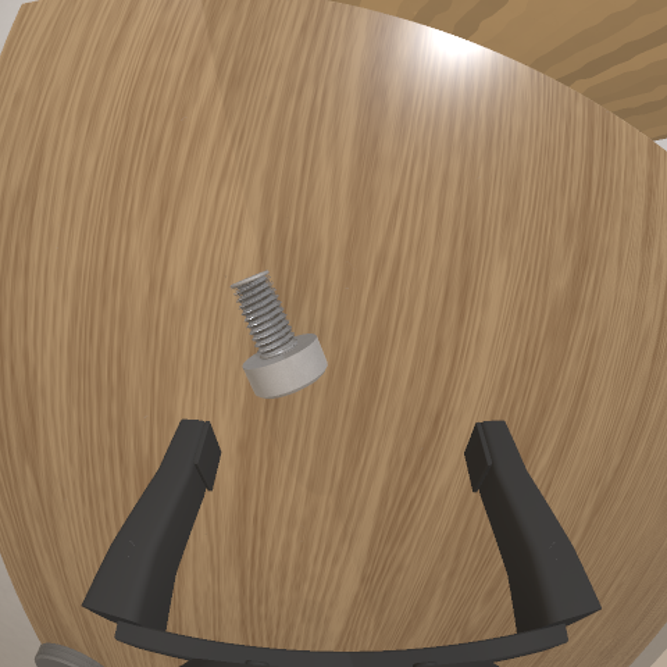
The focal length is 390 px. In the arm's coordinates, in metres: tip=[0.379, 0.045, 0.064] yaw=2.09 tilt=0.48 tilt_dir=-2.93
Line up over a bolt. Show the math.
Bolt: at (275, 343)
Going straight down, the gripper lands at: (319, 369)
Error right in the image: about -0.022 m
Error up in the image: about 0.022 m
Image right, in the arm's axes = (cos(yaw), sin(yaw)) = (cos(2.09), sin(2.09)) = (-0.496, 0.868)
Image up, in the arm's axes = (-sin(yaw), cos(yaw)) = (-0.868, -0.496)
Move = error right * image right + error up * image up = -0.022 * (-0.496, 0.868) + 0.022 * (-0.868, -0.496) = (-0.008, -0.030) m
Goal = tip + move = (0.379, 0.045) + (-0.008, -0.030) = (0.371, 0.015) m
Distance to move = sqrt((-0.008)^2 + (-0.030)^2) = 0.031 m
Lined up already (within 0.02 m)? 0.031 >= 0.02, so no
